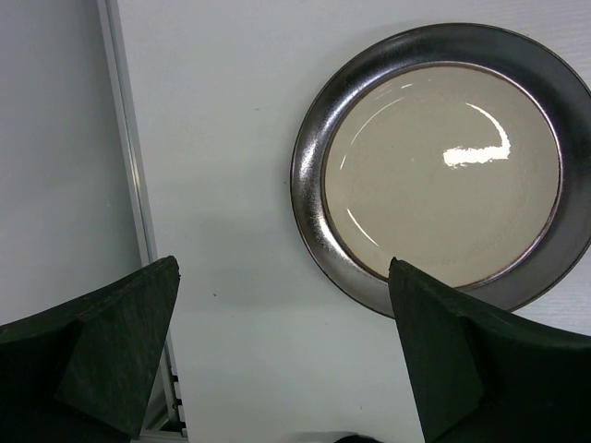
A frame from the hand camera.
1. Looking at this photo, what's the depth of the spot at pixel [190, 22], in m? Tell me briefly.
From where the picture was taken, the spot at pixel [190, 22] is about 0.322 metres away.
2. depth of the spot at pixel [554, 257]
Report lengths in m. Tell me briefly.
Measured from the camera, the spot at pixel [554, 257] is 0.266 metres away.
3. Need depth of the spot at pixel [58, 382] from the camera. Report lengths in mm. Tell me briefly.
The spot at pixel [58, 382] appears at a camera distance of 74 millimetres.
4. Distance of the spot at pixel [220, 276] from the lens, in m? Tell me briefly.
Looking through the camera, the spot at pixel [220, 276] is about 0.357 metres away.
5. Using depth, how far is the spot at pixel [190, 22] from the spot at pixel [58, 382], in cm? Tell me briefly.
From the spot at pixel [190, 22] to the spot at pixel [58, 382] it is 32.9 centimetres.
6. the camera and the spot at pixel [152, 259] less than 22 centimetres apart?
no
